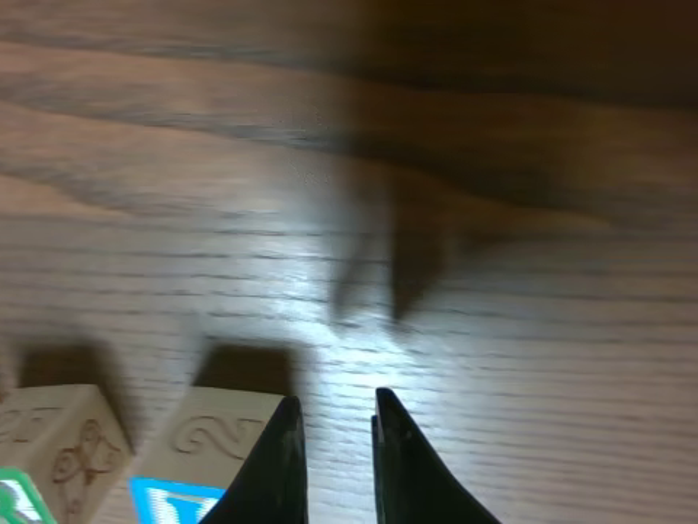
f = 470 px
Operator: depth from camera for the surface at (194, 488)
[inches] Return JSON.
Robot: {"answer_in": 3.9}
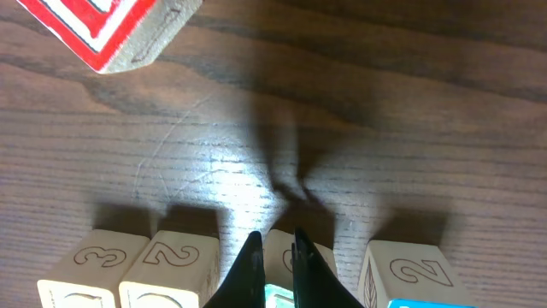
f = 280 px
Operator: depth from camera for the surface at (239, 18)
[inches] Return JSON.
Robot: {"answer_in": 3.6}
